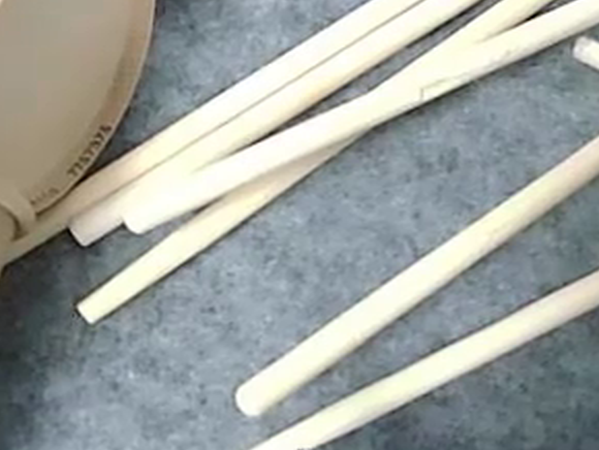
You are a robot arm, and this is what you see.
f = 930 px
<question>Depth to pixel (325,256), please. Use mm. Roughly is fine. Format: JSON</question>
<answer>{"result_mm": 166}</answer>
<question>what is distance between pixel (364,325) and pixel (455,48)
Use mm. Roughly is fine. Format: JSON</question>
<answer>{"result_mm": 55}</answer>
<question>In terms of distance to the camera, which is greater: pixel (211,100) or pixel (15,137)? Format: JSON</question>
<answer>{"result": "pixel (211,100)"}</answer>
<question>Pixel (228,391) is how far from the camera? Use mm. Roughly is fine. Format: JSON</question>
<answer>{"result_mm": 159}</answer>
